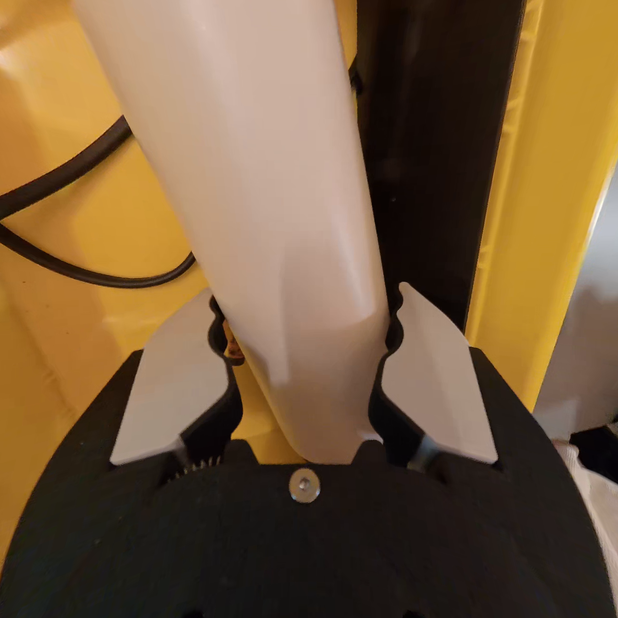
Looking through the camera, the point at (193, 301) is about 11.2 centimetres away.
The nearer to the camera, of the point at (271, 70) and the point at (338, 370), is the point at (271, 70).
The real-world distance between the point at (390, 50) and the yellow bin at (83, 217) is approximately 15.2 centimetres.
